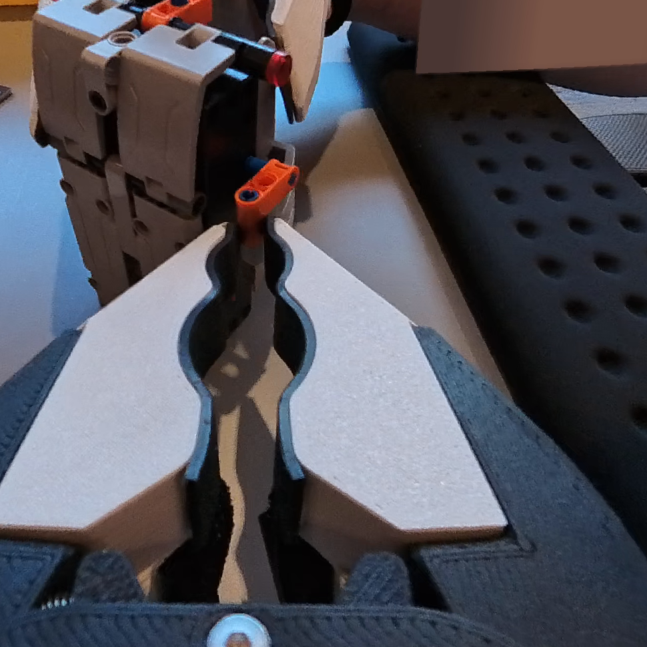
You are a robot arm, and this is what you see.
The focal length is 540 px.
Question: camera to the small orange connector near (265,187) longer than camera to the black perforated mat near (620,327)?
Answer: no

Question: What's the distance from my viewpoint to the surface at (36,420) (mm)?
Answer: Its depth is about 75 mm.

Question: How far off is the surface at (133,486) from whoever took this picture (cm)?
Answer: The camera is 6.8 cm from the surface at (133,486).

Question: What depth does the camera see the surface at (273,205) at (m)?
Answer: Depth: 0.144 m.

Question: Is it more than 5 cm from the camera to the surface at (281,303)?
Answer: yes

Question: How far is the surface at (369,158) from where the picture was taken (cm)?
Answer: I'd estimate 28.6 cm.

